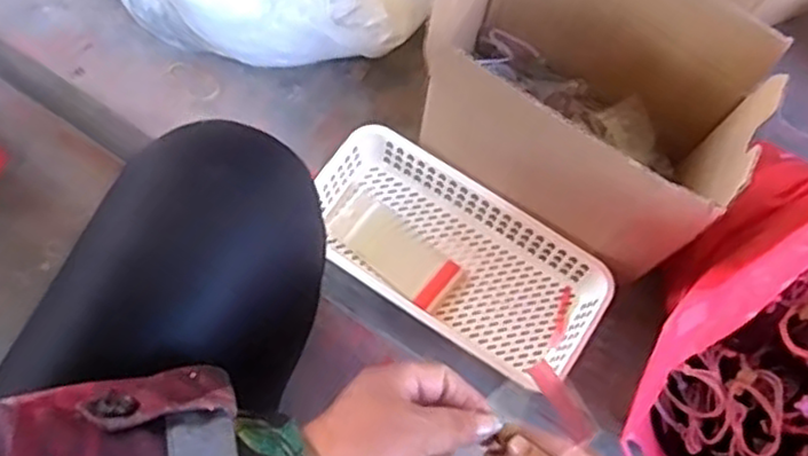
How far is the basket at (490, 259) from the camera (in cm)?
66.8
